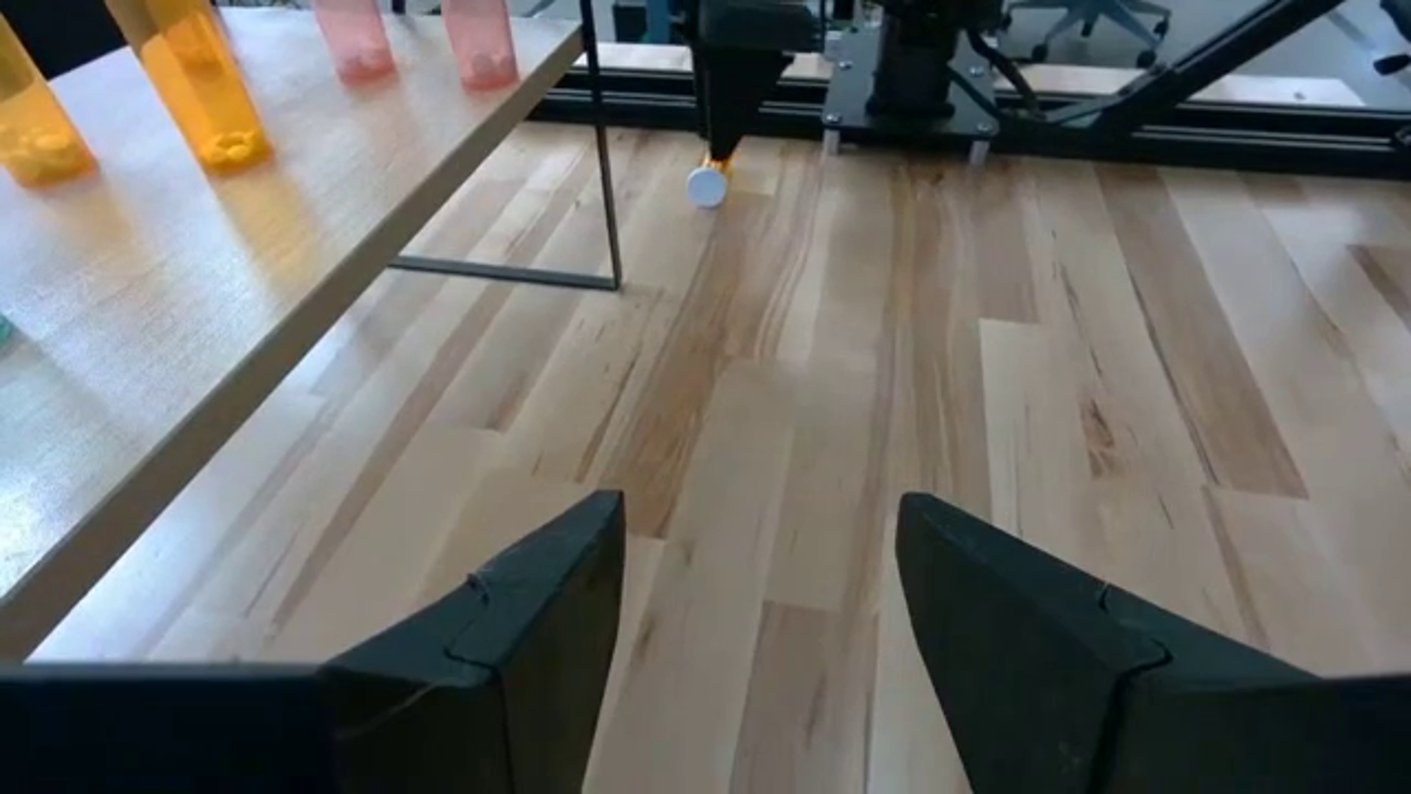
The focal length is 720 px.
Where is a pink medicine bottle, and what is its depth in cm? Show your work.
Location: (472, 45)
Edges: (453, 47), (510, 37)
Apparent size = √((510 - 453)² + (47 - 37)²) = 58 px
Physical size ≈ 2.1 cm
Depth = focal length × physical size / apparent size = 720 × 2.1 / 58 = 26.1 cm
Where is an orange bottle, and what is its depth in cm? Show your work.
Location: (173, 36)
Edges: (161, 94), (229, 54)
Apparent size = √((229 - 161)² + (94 - 54)²) = 79 px
Physical size ≈ 2.3 cm
Depth = focal length × physical size / apparent size = 720 × 2.3 / 79 = 21.0 cm
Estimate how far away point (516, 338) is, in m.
0.39
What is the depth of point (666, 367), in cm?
37.1
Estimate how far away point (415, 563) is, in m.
0.29
